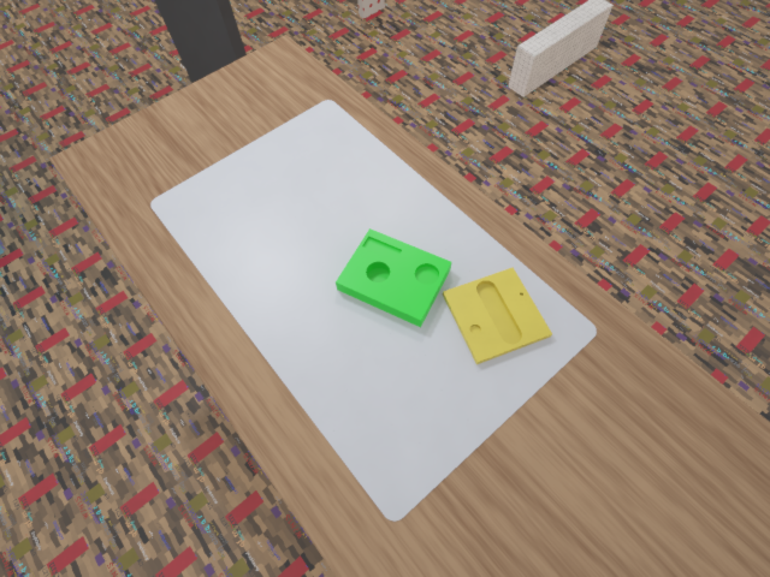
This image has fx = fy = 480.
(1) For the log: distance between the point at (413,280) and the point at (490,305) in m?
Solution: 0.12
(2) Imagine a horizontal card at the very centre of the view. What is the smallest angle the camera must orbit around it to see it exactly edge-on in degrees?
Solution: 62
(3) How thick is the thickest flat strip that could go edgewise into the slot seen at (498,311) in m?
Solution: 0.03
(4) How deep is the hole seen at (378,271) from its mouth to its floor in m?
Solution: 0.02
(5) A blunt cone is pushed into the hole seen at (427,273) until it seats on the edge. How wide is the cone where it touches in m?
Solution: 0.04
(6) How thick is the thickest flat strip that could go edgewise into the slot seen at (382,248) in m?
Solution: 0.02
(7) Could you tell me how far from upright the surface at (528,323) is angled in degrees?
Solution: 90
